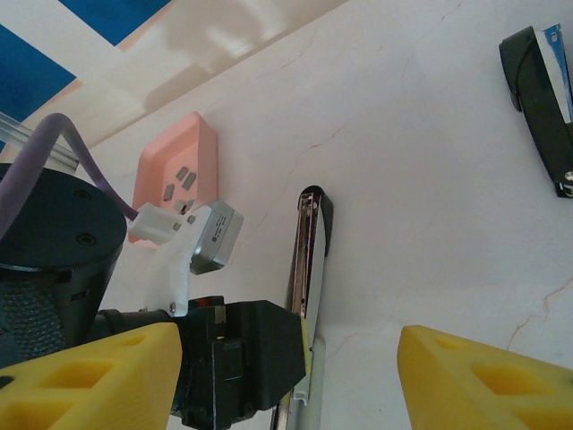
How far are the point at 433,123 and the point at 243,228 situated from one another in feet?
0.748

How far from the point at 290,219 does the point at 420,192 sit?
134 millimetres

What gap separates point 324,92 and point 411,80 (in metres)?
0.106

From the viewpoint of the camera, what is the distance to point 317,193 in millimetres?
332

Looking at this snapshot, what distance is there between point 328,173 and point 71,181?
0.880ft

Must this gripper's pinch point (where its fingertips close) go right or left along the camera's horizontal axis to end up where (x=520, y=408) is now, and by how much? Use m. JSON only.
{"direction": "right", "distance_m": 0.037}

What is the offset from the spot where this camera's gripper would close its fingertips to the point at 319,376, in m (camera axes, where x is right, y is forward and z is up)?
(0.026, 0.188, -0.096)

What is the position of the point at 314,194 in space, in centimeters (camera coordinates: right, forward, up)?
(2.8, 33.2, 1.9)

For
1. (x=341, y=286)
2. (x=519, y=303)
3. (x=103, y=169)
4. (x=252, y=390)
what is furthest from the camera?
(x=103, y=169)

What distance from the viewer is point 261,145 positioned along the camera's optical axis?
45.2cm

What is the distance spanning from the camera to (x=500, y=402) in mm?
57

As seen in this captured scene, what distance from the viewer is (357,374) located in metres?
0.268

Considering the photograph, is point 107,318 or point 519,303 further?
point 519,303

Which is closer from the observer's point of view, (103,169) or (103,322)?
(103,322)

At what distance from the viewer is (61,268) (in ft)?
0.349

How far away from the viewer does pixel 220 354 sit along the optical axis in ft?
0.580

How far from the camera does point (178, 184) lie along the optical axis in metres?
0.526

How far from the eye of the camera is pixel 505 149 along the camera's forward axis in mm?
274

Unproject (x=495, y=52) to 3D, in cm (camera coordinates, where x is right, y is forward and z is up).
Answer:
(19.0, 31.3, 14.6)

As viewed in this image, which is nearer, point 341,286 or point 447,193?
point 447,193

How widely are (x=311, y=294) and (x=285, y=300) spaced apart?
1.78 inches

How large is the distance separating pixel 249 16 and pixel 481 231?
1.483 feet

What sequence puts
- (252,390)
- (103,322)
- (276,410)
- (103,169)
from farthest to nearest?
(103,169) > (276,410) > (252,390) > (103,322)

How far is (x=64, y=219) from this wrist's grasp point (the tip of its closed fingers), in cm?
8.7

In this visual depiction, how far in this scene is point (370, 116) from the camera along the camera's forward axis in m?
0.367

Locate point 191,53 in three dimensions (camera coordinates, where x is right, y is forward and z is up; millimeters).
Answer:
(-157, 589, 272)

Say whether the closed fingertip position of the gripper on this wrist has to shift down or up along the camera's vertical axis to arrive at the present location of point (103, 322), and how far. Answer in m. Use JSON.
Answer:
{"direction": "down", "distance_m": 0.019}
